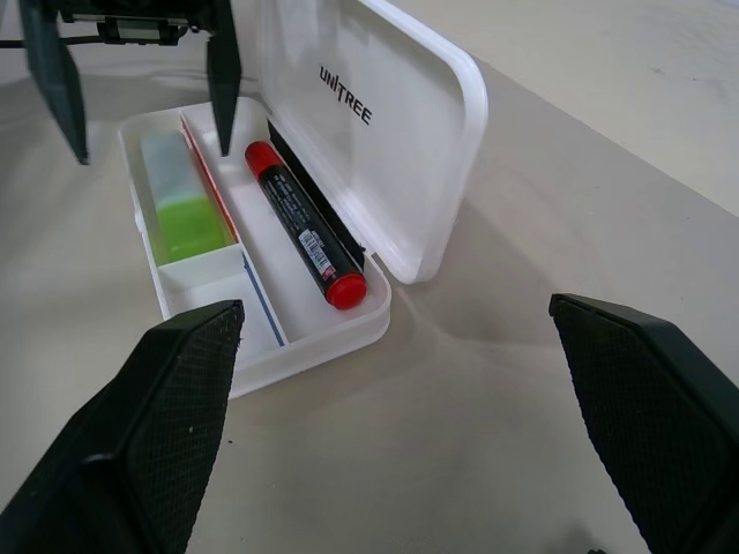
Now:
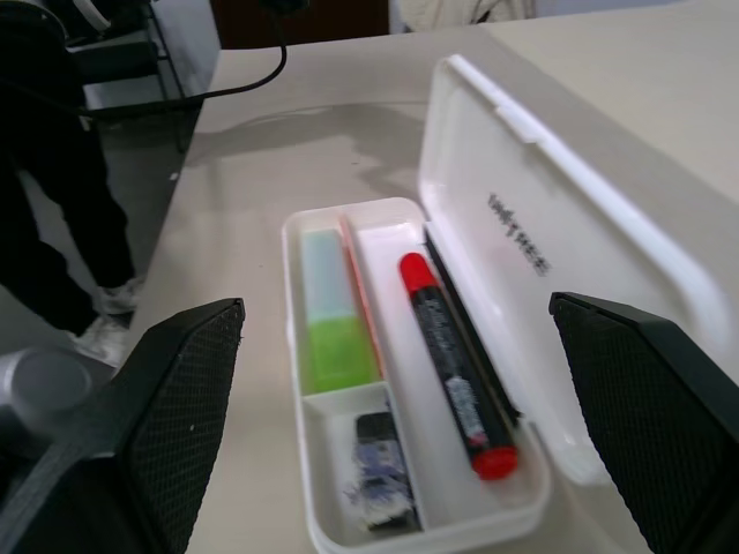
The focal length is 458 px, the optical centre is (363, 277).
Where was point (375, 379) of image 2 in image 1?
[230, 242]
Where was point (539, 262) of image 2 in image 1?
[363, 113]
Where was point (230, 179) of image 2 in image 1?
hidden
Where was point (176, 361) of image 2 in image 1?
on the gripper
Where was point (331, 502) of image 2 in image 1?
hidden
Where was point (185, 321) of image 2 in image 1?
on the gripper
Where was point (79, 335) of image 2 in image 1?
out of view
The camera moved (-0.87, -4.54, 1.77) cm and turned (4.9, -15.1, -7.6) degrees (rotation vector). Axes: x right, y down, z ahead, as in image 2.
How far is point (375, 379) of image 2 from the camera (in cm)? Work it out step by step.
In image 1: (230, 242)
Lens distortion: small
Without the rotation = (230, 242) rotated by (-4.9, 15.1, 7.6) degrees = (357, 273)
Shift in y = 273 − 379 = -106 px
Pixels from centre = 273 − 277 = -4 px
Depth = (focal length × move down − pixels from centre × move ahead) ÷ shift = (458 × (-4.54) − (-4) × 1.77) ÷ (-106) = (-2079.32 − (-7.08)) ÷ (-106) = -2072.24 ÷ (-106) = 19.5 cm
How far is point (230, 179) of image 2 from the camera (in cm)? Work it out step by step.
In image 1: hidden, so can't triangulate
Depth by eye ≈ 36.7 cm
